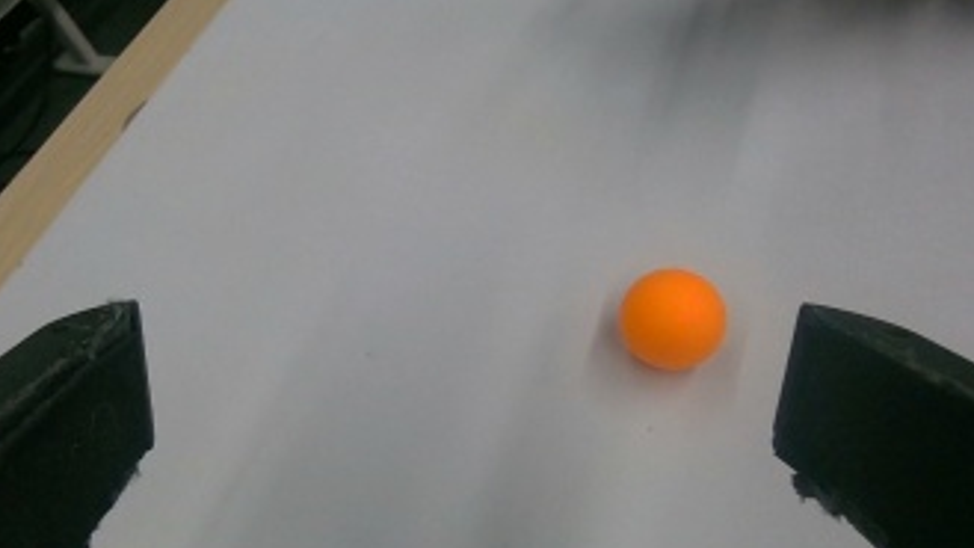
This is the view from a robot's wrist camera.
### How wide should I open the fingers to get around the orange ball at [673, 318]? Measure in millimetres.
38 mm

